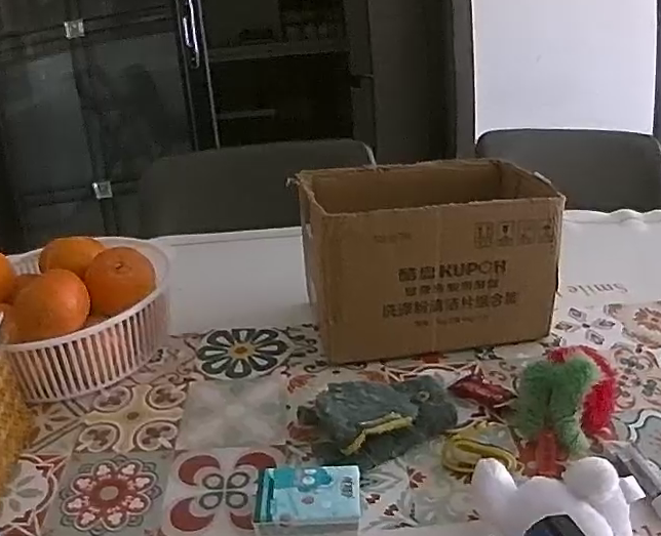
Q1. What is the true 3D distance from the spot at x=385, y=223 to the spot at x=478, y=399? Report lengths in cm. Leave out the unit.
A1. 17.0

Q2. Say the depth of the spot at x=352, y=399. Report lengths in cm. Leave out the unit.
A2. 49.2

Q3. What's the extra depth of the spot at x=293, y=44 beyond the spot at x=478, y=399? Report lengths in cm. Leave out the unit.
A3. 139.8

